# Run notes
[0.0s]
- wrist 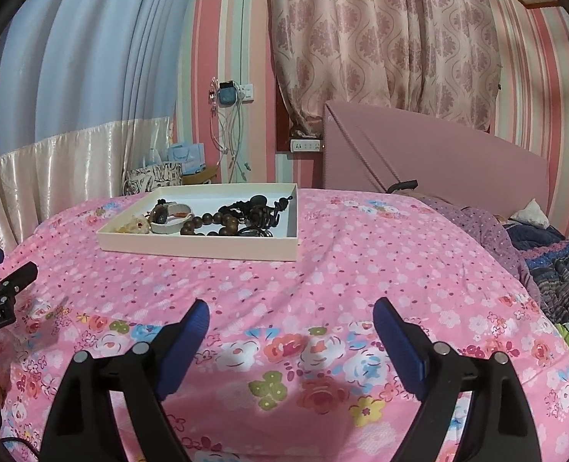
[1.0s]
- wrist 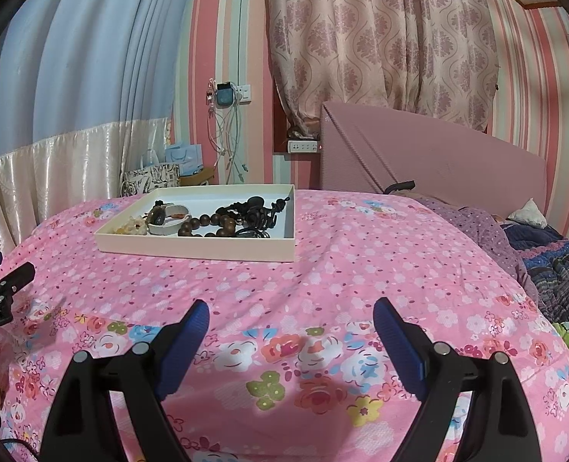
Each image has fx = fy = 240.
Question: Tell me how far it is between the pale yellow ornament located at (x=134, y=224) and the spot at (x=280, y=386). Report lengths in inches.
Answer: 13.4 inches

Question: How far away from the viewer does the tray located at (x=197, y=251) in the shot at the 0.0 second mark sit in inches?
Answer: 11.6 inches

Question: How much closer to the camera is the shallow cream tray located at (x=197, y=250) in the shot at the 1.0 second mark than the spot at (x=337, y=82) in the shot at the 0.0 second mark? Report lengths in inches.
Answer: 25.3 inches

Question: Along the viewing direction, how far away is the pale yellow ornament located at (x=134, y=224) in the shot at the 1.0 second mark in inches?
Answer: 13.3 inches

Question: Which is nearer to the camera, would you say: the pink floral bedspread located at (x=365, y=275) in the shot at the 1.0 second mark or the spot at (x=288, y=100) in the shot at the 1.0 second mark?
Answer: the pink floral bedspread located at (x=365, y=275) in the shot at the 1.0 second mark

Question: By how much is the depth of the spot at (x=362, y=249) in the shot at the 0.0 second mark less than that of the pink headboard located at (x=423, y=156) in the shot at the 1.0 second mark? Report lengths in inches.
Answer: 27.1 inches

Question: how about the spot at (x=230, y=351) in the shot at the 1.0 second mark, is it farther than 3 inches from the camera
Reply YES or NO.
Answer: YES

